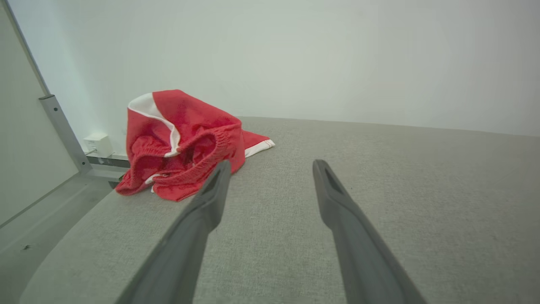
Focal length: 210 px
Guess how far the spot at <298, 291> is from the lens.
18.3 centimetres

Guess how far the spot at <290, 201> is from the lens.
25.8 centimetres

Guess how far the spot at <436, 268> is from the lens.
18.8 centimetres

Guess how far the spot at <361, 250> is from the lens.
6.3 centimetres

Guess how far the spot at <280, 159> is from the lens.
33.3 centimetres

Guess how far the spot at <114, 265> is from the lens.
20.6 centimetres

